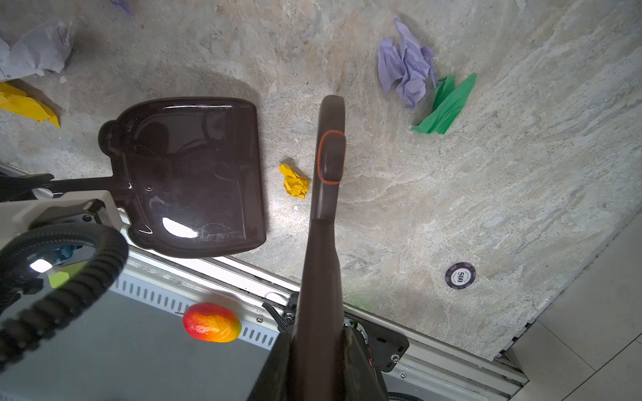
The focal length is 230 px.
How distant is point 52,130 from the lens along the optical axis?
0.281 metres

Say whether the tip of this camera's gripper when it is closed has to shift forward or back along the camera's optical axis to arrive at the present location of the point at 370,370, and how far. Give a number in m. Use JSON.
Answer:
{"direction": "back", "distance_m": 0.023}

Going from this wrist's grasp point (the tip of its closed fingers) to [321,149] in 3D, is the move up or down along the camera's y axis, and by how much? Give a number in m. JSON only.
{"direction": "up", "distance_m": 0.087}

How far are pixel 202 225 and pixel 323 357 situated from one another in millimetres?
260

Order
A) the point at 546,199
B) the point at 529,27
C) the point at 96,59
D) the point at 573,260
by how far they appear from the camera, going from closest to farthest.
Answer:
1. the point at 529,27
2. the point at 96,59
3. the point at 546,199
4. the point at 573,260

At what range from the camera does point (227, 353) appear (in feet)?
1.249

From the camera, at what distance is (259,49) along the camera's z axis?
24.2 cm

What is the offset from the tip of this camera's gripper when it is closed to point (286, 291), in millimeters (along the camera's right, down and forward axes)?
(-34, 55, 247)

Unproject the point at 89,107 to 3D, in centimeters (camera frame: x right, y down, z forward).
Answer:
(-26.3, -12.4, 27.0)

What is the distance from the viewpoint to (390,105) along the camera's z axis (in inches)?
9.98

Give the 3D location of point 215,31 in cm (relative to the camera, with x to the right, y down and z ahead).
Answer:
(-9.9, -18.4, 23.9)

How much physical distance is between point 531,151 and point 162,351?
1.959ft

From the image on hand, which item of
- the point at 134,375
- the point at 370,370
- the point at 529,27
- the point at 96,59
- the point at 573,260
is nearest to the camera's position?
the point at 370,370

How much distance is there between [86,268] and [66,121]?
0.321 m

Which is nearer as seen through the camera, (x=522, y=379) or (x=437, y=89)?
(x=437, y=89)

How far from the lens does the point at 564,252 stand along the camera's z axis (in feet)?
0.979

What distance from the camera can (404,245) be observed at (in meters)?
0.308

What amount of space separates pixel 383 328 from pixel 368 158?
0.746ft

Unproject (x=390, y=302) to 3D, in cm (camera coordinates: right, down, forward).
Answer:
(12.2, 12.1, 33.9)

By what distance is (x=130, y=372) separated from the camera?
1.332ft

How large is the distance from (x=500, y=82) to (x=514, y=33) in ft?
0.133

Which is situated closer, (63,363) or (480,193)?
(480,193)

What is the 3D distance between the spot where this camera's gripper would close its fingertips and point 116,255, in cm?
8.4

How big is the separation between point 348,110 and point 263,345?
1.157ft

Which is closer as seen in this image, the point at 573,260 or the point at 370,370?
the point at 370,370

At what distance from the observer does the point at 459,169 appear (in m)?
0.272

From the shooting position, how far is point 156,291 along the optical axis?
1.143 ft
